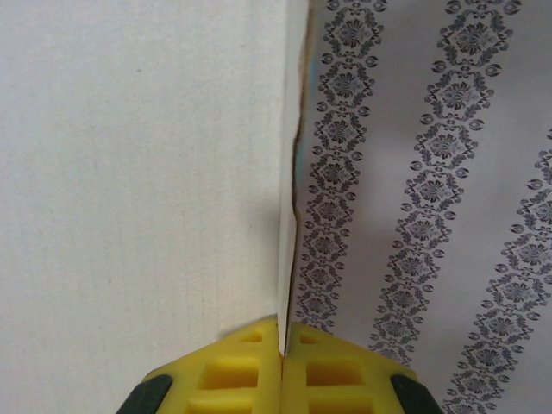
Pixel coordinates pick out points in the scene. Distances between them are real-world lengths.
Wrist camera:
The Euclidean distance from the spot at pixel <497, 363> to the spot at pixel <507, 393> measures 57 mm.
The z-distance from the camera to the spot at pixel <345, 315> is 569 mm.
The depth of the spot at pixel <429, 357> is 538 mm.
